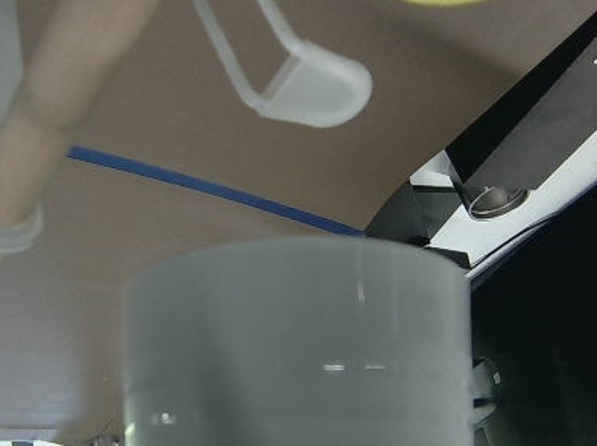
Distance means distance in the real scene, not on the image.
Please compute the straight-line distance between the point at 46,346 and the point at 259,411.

47.7 centimeters

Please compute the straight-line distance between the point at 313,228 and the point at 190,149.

13.2 centimeters

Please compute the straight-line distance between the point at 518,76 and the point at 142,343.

36.5 centimeters

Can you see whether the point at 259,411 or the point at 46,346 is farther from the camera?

the point at 46,346

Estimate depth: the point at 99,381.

60.6 centimeters

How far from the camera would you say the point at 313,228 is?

49.9 centimeters

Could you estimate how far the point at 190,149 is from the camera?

39.8 centimeters

